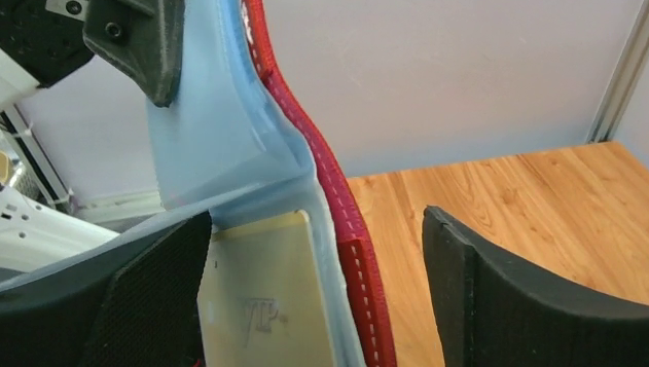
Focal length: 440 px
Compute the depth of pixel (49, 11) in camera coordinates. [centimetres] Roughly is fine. 26 centimetres
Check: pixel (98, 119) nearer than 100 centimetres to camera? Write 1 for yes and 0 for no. 1
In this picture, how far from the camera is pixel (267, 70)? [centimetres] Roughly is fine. 10 centimetres
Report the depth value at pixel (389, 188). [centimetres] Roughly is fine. 78 centimetres
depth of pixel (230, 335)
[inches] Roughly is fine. 6 inches
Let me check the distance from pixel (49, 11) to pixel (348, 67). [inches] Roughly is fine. 19 inches
